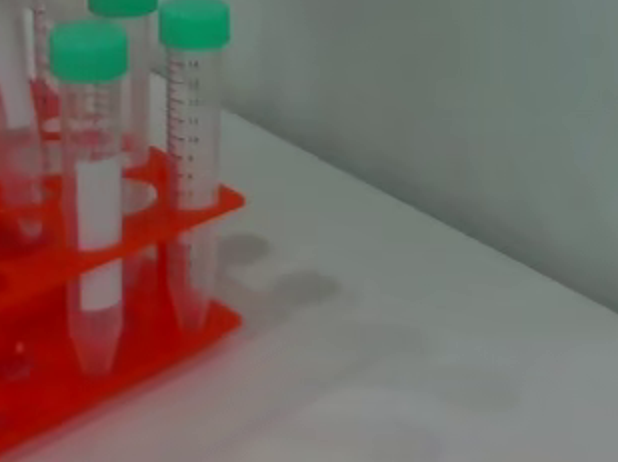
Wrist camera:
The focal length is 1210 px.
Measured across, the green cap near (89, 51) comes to 0.020 m.
